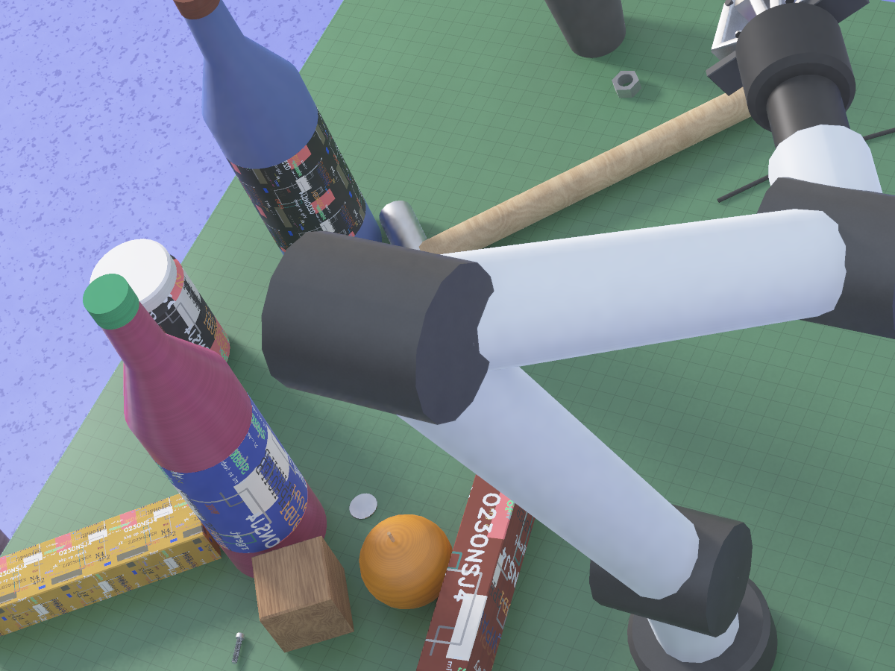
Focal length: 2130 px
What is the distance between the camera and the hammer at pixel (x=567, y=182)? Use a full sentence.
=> Measured from the camera, the hammer at pixel (x=567, y=182) is 1.61 m away.
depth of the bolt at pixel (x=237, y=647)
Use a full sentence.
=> Relative to the camera, the bolt at pixel (x=237, y=647) sits at a depth of 1.48 m.
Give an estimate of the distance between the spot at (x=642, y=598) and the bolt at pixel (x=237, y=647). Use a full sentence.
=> The distance from the spot at (x=642, y=598) to the bolt at pixel (x=237, y=647) is 0.34 m.
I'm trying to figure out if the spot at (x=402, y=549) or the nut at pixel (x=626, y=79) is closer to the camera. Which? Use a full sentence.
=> Between the spot at (x=402, y=549) and the nut at pixel (x=626, y=79), the one more in the foreground is the spot at (x=402, y=549).
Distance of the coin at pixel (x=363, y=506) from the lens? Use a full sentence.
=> In camera coordinates, the coin at pixel (x=363, y=506) has a depth of 1.52 m.
